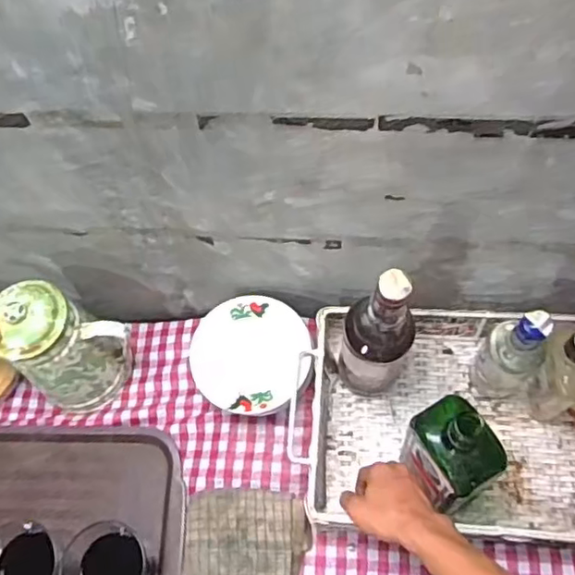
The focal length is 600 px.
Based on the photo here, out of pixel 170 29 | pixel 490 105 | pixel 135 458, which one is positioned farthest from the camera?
pixel 135 458

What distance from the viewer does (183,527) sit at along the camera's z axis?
74.3 cm

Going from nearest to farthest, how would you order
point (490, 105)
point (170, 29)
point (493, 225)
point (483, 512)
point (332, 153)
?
point (170, 29), point (490, 105), point (332, 153), point (493, 225), point (483, 512)

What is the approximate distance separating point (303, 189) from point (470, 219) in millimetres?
174

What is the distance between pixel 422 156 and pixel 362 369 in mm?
282

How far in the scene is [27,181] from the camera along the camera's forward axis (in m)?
0.62

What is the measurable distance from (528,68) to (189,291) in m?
0.53

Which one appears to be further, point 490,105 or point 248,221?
point 248,221

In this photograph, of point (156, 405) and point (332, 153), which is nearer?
point (332, 153)

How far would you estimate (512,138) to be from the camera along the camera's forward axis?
494 millimetres

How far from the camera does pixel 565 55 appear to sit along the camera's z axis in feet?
1.36

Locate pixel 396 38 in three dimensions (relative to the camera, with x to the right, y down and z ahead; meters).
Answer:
(0.075, -0.173, 0.415)

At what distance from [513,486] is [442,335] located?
204 mm

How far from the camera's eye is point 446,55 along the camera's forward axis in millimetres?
421

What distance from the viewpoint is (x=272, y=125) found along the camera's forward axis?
51.0 cm

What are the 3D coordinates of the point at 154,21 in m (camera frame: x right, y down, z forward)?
(-0.093, -0.185, 0.416)

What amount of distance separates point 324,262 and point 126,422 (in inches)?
13.99

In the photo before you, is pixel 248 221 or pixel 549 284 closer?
pixel 248 221

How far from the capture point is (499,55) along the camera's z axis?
0.42m

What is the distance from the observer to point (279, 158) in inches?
21.58

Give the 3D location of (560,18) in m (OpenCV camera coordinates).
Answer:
(0.177, -0.175, 0.388)

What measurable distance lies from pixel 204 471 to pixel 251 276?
10.09 inches

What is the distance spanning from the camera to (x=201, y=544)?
709mm
